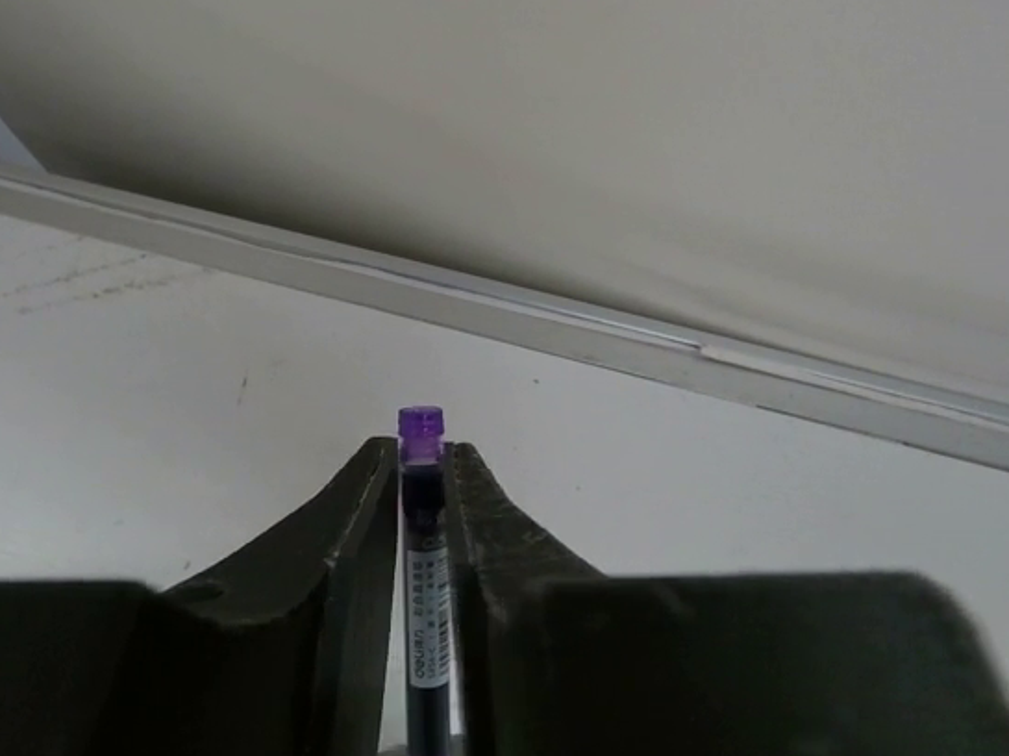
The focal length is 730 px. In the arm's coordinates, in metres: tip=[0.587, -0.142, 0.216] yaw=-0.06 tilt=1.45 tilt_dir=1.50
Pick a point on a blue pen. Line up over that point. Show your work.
Blue pen: at (419, 425)
Going straight down, the gripper lands at: (419, 454)
Gap right in the image ≈ 0.000 m
Gap up in the image ≈ 0.003 m
Image right, in the arm's axes = (cos(yaw), sin(yaw)) = (cos(-0.06), sin(-0.06)) = (0.998, -0.060)
Image up, in the arm's axes = (-sin(yaw), cos(yaw)) = (0.060, 0.998)
Move = gap right × image right + gap up × image up = 0.000 × (0.998, -0.060) + 0.003 × (0.060, 0.998) = (0.000, 0.003) m
Target = tip + move = (0.587, -0.142) + (0.000, 0.003) = (0.587, -0.139) m
Length of the move = √(0.000² + 0.003²) = 0.003 m
Lined up already (within 0.02 m)? 0.003 < 0.02, so yes
